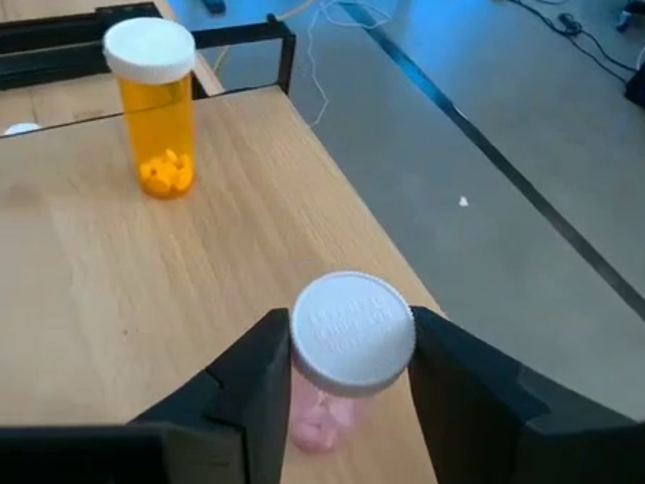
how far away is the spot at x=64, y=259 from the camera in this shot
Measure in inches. Roughly 6.3 in
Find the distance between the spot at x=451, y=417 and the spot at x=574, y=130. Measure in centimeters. Roughly 224.4 cm
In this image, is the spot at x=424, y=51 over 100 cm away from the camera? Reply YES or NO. YES
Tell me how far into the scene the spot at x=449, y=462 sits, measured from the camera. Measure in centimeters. Roughly 8.1 cm
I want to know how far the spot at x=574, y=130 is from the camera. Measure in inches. Roughly 78.9 in
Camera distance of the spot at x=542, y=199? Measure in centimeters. Roughly 170.5 cm
